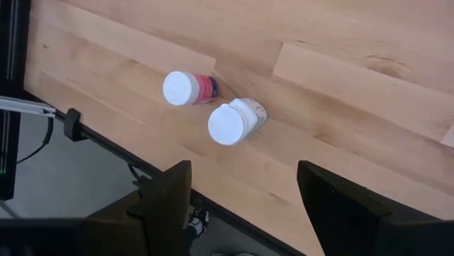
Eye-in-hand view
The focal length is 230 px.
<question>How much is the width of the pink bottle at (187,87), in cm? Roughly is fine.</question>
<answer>approx. 3 cm</answer>
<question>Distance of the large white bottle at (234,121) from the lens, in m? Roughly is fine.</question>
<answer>approx. 0.23 m</answer>
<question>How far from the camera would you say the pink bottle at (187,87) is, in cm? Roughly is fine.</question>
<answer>approx. 25 cm</answer>
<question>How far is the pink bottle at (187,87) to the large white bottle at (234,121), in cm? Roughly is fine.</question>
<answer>approx. 7 cm</answer>
